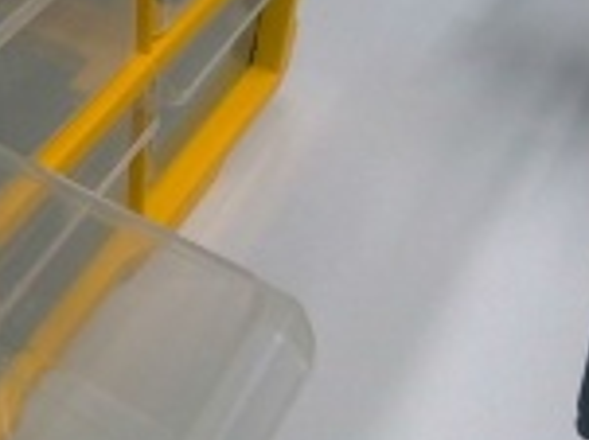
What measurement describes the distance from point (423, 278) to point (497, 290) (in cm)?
3.3

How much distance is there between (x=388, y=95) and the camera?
0.496 metres

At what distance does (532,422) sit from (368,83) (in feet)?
0.682

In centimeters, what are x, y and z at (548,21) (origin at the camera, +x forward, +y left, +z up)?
(55.6, -14.7, 12.0)

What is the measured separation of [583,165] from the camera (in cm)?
48.2

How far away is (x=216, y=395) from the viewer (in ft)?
0.464

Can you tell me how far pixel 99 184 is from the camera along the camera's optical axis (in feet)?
0.963

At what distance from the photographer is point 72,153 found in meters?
0.276

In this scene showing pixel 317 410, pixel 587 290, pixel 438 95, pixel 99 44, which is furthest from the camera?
pixel 438 95

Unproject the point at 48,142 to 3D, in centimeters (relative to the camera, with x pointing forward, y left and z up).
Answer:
(26.8, 8.0, 2.6)

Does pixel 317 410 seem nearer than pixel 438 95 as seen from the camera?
Yes

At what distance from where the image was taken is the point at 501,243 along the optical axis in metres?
0.440

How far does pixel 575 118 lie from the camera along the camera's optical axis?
1.654ft

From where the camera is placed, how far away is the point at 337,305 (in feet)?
1.314

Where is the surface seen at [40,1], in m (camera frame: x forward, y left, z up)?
(0.209, 0.065, 0.056)

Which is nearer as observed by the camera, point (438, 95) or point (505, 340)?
point (505, 340)

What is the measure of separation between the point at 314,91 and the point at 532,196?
0.409 feet

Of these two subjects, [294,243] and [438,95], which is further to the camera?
[438,95]

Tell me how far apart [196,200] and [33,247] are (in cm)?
23.9

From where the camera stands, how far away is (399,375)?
15.08 inches

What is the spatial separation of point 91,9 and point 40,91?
3.1 cm

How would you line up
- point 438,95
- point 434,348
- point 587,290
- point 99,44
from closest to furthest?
point 99,44 → point 434,348 → point 587,290 → point 438,95

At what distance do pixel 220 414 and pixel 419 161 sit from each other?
0.343 m
